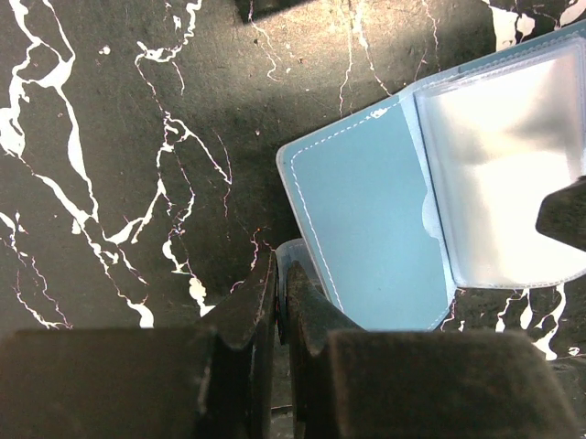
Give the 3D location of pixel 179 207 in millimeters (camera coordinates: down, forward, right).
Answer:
(-7, 171, -51)

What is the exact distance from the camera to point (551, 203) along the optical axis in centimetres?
10.2

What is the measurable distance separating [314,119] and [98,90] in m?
0.094

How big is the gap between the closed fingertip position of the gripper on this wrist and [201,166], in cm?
6.0

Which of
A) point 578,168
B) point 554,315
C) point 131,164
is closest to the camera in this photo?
point 578,168

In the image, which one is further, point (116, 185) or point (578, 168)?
point (116, 185)

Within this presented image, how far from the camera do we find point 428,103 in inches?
5.56

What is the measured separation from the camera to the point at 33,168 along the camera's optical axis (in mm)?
162

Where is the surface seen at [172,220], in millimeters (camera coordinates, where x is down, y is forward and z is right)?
(-1, 173, -55)

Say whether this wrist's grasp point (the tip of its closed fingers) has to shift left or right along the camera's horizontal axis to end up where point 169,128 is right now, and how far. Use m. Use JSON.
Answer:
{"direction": "left", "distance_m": 0.050}

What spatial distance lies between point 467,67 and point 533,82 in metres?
0.029

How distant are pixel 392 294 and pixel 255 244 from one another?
2.77 inches

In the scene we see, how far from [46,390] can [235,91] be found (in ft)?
0.466

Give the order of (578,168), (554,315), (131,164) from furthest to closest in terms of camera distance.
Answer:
(554,315), (131,164), (578,168)

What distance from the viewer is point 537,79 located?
127 mm

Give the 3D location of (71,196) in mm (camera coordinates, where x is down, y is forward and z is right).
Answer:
(-12, 167, -101)

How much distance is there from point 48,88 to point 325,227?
132mm

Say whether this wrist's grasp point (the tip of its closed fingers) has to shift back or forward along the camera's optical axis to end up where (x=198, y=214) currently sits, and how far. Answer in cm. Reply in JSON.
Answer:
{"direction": "forward", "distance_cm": 2.4}

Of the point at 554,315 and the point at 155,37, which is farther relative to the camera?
the point at 554,315

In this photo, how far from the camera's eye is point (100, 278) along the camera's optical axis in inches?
7.21

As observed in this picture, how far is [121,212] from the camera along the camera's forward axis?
171mm

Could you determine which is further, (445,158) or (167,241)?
(167,241)

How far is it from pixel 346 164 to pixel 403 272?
0.054 metres

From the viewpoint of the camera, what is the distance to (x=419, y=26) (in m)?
0.147

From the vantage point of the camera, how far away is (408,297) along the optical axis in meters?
0.150

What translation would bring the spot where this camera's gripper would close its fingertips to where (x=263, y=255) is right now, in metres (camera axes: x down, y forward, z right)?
(-0.002, 0.032, -0.010)

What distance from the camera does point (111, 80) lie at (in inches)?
5.93
